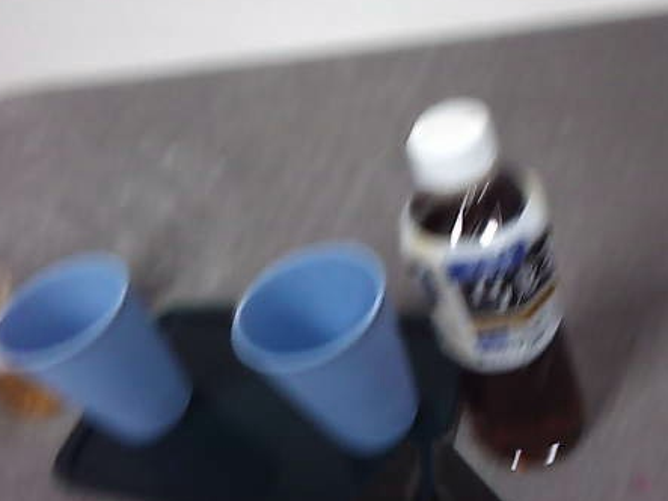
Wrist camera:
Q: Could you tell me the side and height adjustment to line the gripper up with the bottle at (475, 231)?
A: 0.7 inches right, then 0.2 inches up
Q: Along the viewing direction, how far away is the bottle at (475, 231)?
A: 9.7 inches
